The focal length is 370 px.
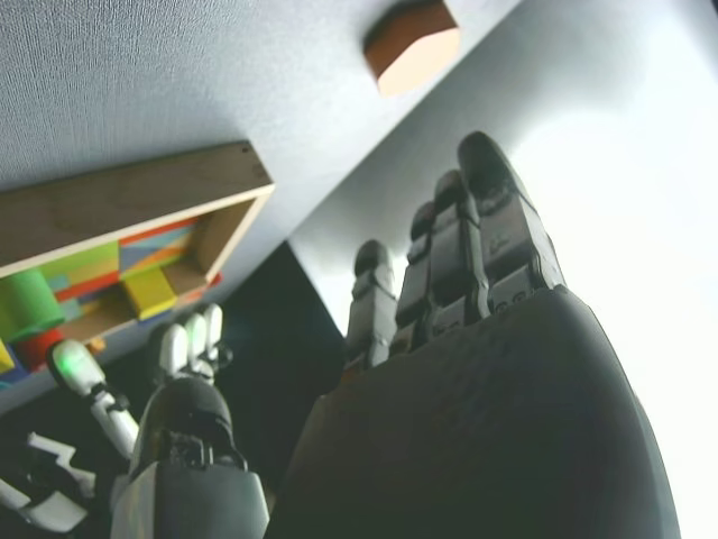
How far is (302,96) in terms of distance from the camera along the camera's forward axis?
0.191m

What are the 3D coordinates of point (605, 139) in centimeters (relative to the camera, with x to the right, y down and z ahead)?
(21.5, -14.3, 35.7)

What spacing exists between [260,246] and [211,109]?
32.5 centimetres

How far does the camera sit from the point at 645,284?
415 millimetres

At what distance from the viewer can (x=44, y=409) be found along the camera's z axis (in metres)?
0.655

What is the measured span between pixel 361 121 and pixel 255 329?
660 mm

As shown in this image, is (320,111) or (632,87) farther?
(632,87)

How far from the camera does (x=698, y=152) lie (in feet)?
1.063

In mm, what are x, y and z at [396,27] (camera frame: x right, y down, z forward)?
(6, -121, 171)

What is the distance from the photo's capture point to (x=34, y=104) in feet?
0.362

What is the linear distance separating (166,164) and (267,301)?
2.134 feet

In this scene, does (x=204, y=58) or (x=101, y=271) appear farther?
(x=101, y=271)

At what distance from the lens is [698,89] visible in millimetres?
298

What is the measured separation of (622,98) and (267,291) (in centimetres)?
68.3

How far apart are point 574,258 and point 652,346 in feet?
0.476

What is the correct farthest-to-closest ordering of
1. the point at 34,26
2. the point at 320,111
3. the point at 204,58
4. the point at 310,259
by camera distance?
the point at 310,259
the point at 320,111
the point at 204,58
the point at 34,26

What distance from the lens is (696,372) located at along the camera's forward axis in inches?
17.24

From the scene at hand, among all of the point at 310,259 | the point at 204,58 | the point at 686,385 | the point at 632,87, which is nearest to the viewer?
the point at 204,58

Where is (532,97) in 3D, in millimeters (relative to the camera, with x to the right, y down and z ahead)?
(148, -190, 369)

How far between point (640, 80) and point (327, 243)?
497 millimetres

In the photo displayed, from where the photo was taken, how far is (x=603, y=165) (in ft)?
1.218

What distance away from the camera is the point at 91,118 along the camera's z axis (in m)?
0.129

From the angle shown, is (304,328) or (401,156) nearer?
(401,156)
